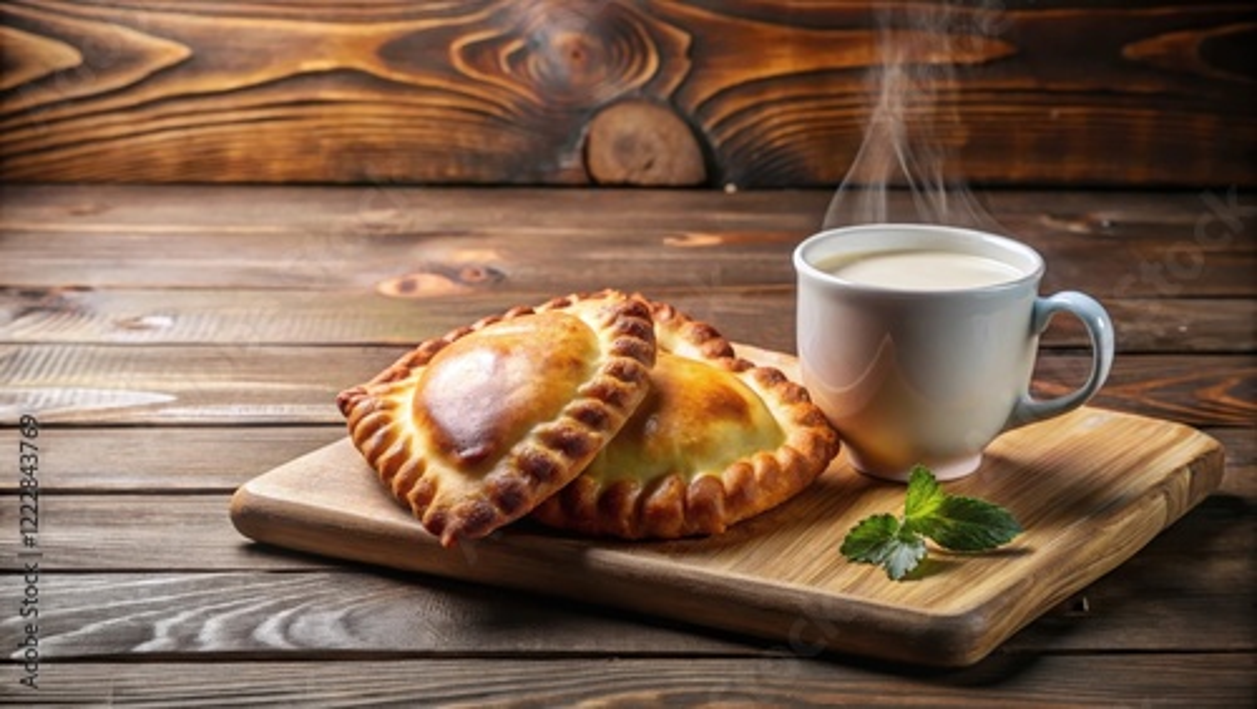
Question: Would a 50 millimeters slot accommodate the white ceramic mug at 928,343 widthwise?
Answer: No

